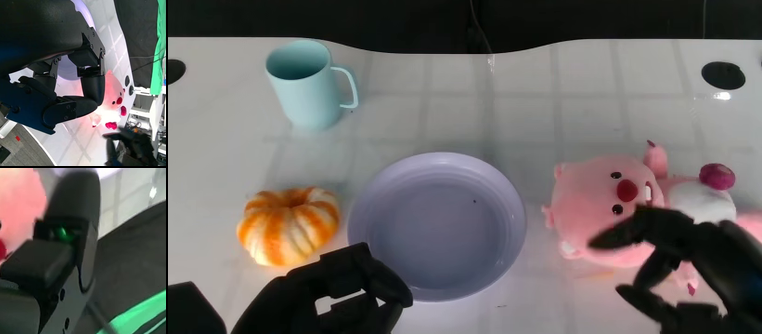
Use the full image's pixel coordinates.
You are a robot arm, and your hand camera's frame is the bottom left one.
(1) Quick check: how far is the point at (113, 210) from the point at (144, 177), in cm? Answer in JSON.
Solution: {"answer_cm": 7.2}
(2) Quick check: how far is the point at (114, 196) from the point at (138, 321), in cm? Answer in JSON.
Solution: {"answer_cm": 53.0}
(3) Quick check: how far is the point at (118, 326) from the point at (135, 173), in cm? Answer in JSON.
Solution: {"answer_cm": 49.5}
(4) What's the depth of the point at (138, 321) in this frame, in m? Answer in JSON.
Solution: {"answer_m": 0.948}
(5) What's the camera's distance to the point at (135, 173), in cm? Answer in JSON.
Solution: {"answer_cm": 49.5}
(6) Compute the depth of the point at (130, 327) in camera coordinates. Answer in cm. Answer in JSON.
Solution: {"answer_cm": 93.4}
